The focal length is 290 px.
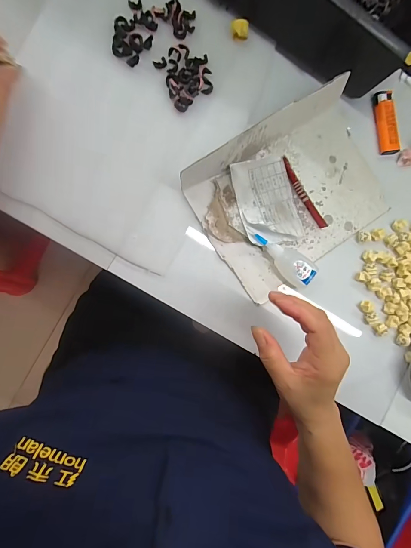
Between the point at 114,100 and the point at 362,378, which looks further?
the point at 362,378

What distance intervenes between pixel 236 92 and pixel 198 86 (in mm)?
48

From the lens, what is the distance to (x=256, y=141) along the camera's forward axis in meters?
0.342

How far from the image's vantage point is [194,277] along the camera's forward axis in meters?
0.353

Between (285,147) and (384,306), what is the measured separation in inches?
9.64

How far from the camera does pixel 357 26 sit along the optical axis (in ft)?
0.975

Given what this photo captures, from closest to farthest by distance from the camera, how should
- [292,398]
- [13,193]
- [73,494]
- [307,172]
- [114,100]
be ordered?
[73,494]
[292,398]
[13,193]
[114,100]
[307,172]

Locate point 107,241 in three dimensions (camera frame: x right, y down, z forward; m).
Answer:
(-0.112, -0.037, 0.336)

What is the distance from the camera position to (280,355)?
268 mm

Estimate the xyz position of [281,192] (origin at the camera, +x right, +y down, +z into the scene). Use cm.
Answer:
(9.4, -10.0, 36.4)

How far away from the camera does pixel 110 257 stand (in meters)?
0.335

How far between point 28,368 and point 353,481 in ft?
2.265

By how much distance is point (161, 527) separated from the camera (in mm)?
190

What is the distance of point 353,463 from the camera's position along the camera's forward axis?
31.9 cm

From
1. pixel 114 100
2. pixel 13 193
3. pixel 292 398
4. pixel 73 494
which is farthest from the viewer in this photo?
pixel 114 100

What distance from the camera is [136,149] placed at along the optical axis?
34.3 cm

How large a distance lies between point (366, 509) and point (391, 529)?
0.496 meters

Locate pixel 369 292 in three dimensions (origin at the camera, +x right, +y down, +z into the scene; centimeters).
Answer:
(22.0, 2.4, 39.5)

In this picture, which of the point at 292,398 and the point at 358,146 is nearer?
the point at 292,398

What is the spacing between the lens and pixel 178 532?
0.633 feet

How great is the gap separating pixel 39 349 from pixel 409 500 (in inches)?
35.73

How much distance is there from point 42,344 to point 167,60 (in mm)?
669

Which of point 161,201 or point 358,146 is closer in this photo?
point 161,201
